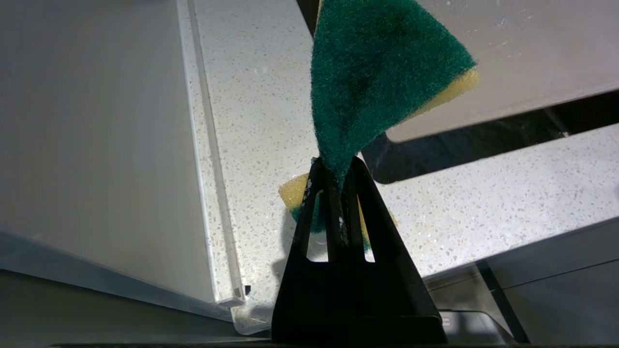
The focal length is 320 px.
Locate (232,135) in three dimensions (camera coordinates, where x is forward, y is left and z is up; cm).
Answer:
(36.9, 9.3, 5.1)

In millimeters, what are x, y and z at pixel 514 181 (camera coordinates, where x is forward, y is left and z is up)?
(338, -222, -3)

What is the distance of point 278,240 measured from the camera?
1.008ft

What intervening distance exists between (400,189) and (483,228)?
91 mm

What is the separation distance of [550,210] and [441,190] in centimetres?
11.2

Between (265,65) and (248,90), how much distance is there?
0.158 ft

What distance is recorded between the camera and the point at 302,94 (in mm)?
399

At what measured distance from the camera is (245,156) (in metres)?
0.354

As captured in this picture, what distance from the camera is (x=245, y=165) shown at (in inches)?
13.71

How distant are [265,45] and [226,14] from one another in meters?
0.098

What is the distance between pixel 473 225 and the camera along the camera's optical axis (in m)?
0.315

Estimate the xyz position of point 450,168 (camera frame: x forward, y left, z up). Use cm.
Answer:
(34.6, -15.5, 1.1)

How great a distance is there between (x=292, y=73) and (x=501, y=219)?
30.2 centimetres

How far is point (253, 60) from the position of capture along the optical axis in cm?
43.0

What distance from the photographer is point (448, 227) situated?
315mm

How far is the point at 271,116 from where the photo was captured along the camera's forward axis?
15.00 inches

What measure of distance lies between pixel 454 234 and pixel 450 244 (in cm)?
1.1

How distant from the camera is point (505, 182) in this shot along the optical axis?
337mm

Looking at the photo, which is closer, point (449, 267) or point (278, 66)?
point (449, 267)
